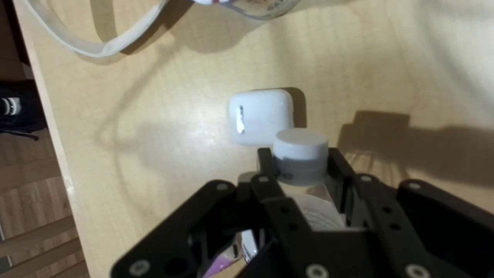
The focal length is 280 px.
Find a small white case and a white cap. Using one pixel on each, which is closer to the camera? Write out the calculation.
Small white case: at (260, 117), depth ~ 21.8 cm
White cap: at (300, 149), depth ~ 15.4 cm
Comparison: 15.4 < 21.8
Closer: white cap
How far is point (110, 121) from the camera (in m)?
0.30
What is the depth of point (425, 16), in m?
0.19
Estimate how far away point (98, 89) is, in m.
0.30
